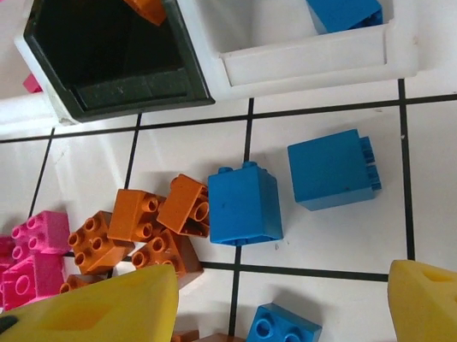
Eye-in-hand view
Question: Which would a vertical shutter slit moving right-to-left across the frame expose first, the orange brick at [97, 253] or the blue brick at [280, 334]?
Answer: the blue brick

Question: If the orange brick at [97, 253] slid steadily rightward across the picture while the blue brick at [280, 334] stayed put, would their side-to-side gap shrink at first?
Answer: yes

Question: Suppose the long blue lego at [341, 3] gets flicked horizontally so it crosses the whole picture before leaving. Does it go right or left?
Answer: left

